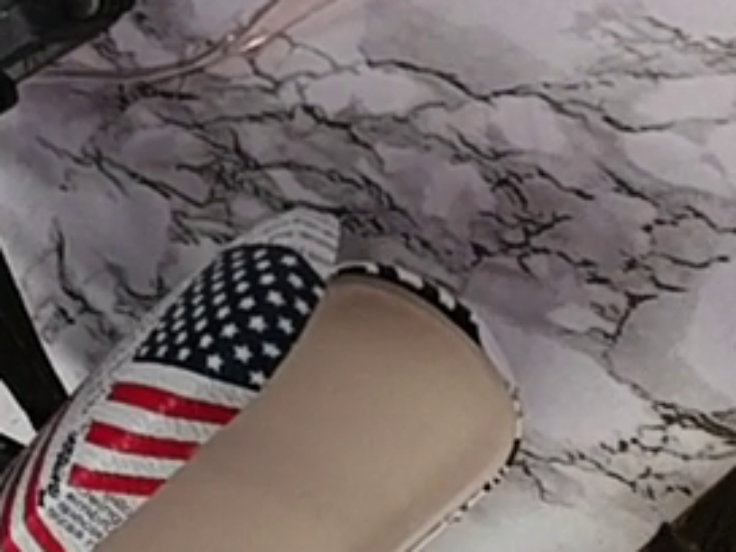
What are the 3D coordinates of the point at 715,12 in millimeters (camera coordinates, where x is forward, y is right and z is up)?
(228, 93, 66)

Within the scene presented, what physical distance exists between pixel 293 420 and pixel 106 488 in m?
0.033

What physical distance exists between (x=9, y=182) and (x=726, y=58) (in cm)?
22.0

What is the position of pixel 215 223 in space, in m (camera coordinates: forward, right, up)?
(0.262, -0.043, 0.015)

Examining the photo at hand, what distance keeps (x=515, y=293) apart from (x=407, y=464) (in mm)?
86

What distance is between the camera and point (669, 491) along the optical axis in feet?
0.701

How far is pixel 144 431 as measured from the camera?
0.151 m

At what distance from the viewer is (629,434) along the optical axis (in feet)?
0.718

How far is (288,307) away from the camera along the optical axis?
156 millimetres

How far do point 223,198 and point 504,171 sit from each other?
0.080 metres

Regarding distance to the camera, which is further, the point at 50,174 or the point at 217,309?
the point at 50,174

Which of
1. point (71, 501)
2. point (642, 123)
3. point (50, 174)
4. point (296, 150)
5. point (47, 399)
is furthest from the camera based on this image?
point (50, 174)

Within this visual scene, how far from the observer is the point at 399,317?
0.161 metres

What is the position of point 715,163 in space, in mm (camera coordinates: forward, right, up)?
(223, 88, 26)

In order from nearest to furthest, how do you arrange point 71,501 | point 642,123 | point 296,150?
point 71,501 < point 642,123 < point 296,150

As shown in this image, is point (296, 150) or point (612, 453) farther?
point (296, 150)

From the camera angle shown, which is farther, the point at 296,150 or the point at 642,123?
the point at 296,150

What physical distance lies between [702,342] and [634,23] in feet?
0.277

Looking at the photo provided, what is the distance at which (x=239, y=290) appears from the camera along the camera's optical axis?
0.521ft

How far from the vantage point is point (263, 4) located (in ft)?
0.885

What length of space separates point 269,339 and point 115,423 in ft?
0.097

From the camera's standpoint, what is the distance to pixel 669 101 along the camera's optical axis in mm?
229

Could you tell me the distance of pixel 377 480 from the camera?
0.512 ft
